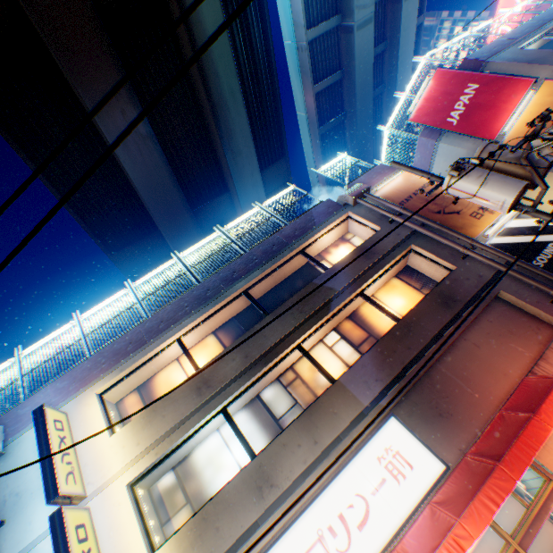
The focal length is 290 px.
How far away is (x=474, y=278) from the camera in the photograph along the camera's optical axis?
9.11 metres

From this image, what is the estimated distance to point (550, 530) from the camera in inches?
261

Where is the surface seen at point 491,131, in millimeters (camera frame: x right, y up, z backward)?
(9597, 6444, -12849)

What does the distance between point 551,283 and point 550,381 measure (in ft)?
12.6

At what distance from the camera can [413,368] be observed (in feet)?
25.1

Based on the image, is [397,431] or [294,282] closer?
[397,431]

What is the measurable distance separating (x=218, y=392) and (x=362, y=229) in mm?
8502

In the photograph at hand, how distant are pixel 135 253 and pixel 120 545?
19535 millimetres

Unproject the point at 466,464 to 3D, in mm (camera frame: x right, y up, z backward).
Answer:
(3952, -3908, -5945)

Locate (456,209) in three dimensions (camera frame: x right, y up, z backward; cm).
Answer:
(687, 254, -1094)

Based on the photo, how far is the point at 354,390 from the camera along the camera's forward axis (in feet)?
24.7

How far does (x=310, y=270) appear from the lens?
1185 centimetres

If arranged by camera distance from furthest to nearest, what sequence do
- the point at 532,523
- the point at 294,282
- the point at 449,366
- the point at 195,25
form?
the point at 195,25 → the point at 294,282 → the point at 449,366 → the point at 532,523

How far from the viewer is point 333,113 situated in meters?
26.4

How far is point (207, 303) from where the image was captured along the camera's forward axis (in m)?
10.2

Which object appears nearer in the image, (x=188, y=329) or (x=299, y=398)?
(x=299, y=398)

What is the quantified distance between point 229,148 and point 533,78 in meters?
17.0

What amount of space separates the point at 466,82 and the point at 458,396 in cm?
1440

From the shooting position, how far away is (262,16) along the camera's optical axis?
19613mm

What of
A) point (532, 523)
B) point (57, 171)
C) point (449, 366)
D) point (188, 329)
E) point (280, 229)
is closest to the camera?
point (532, 523)

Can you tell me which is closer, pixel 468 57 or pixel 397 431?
pixel 397 431

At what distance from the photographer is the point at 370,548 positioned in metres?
5.75

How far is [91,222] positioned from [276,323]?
678 inches
